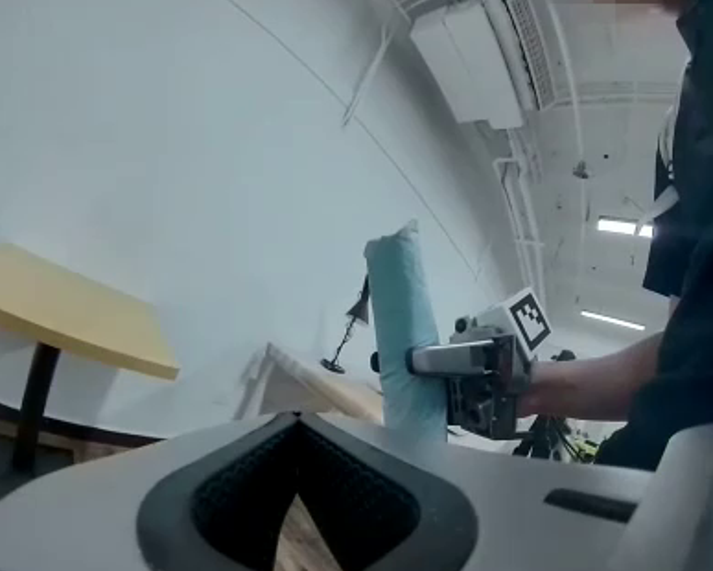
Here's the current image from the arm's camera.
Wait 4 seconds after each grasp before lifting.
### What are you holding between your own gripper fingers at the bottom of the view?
I am not holding anything that I can see.

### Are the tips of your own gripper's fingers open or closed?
Closed, with the tips together.

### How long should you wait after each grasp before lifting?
I should wait 4 seconds.

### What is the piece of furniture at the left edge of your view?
It is a table with a yellowish top and a dark leg.

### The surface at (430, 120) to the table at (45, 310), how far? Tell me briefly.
~259.5 cm

